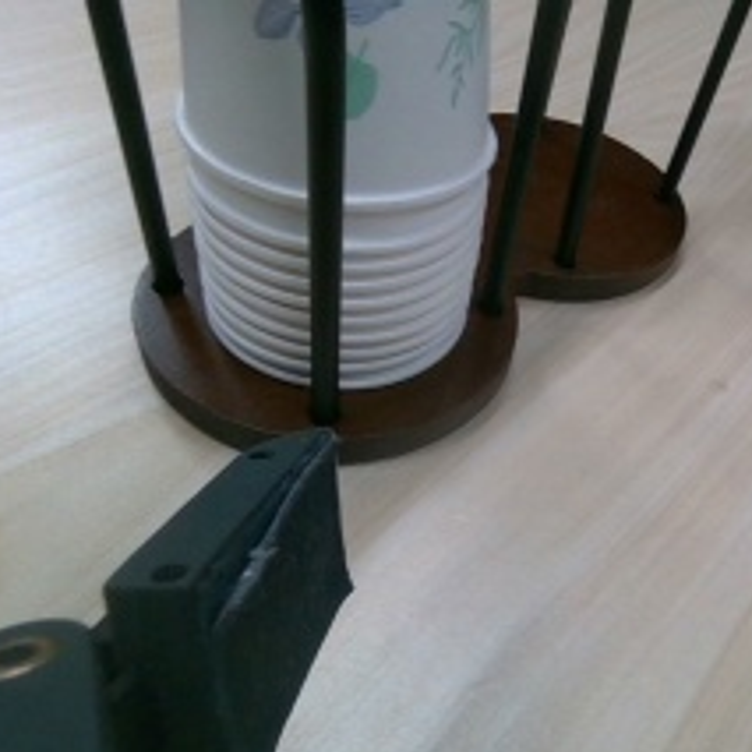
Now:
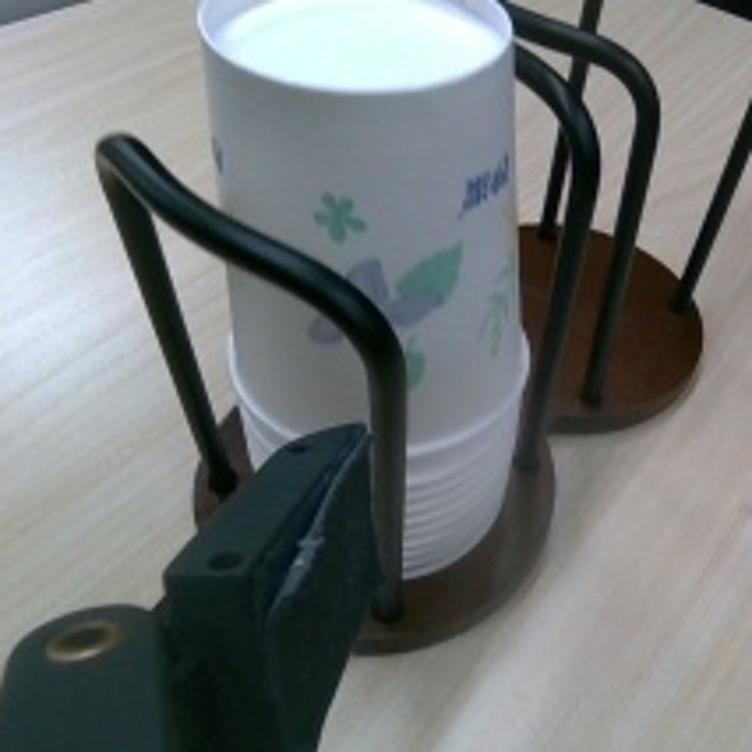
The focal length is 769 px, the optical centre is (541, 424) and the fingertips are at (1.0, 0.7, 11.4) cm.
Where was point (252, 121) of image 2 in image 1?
out of view
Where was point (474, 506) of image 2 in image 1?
[427, 320]
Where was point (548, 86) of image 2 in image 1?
out of view
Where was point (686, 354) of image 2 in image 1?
[666, 239]
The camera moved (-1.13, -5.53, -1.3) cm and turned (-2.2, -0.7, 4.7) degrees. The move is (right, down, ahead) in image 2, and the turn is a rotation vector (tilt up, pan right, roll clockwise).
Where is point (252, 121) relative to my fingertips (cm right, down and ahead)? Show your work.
In image 1: out of view, so can't triangulate
Depth by eye ≈ 12.5 cm
Right of the camera = (x - centre x) · depth / focal length = (252 - 541) · 12.5 / 769 = -4.7 cm
Down from the camera = (y - centre y) · depth / focal length = (121 - 424) · 12.5 / 769 = -4.9 cm
From the fingertips = (right, down, depth) - fingertips = (-4.7, -4.9, 12.5) - (1.0, 0.7, 11.4) = (-5.7, -5.6, 1.1) cm
Would closing now pinch that exact spot? no
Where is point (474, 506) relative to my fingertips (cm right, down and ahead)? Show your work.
In image 1: (427, 320)
Lens distortion: small
With the camera's turn undone = (427, 320) rotated by (2.2, 0.7, -4.7) degrees = (427, 299)
Shift in y = 299 - 506 = -207 px
Pixels from centre = 299 - 424 = -125 px
Depth = (focal length · move down - pixels from centre · move ahead) / shift = (769 · (-5.53) - (-125) · (-1.3)) / (-207) = (-4252.57 - 162.5) / (-207) = -4415.07 / (-207) = 21.3 cm
Right of the camera = (x - centre x) · depth / focal length = (474 - 541) · 21.3 / 769 = -1.9 cm
Down from the camera = (y - centre y) · depth / focal length = (506 - 424) · 21.3 / 769 = 2.3 cm
From the fingertips = (right, down, depth) - fingertips = (-1.9, 2.3, 21.3) - (1.0, 0.7, 11.4) = (-2.9, 1.6, 9.9) cm
Would closing now pinch that exact spot? no
